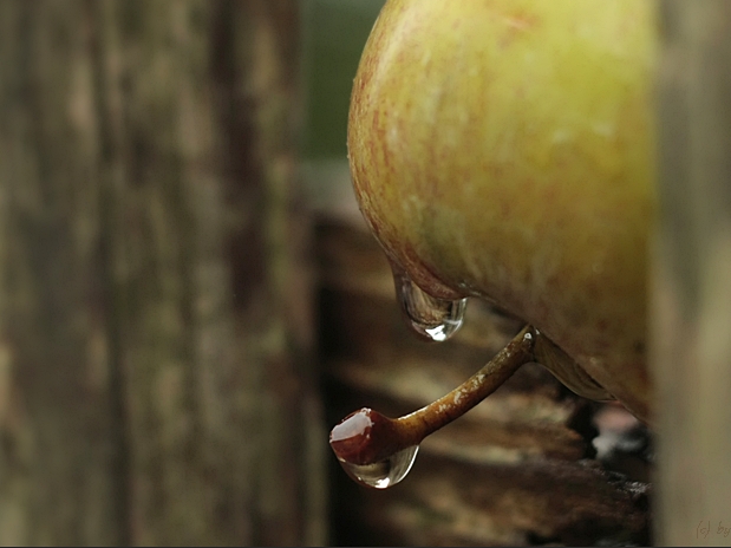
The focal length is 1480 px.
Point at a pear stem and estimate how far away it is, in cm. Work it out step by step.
Location: (425, 421)
Opposite edges: (338, 456), (534, 352)
Size in the image = √((534 − 338)² + (456 − 352)²) = 222 px
Physical size ≈ 2.2 cm
Distance from the camera = focal length × physical size / size in the image = 1480 × 2.2 / 222 = 14.7 cm
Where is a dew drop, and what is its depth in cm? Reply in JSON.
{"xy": [383, 469], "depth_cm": 15.4}
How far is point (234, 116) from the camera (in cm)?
18.0
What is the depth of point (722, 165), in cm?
9.9
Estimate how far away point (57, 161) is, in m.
0.173
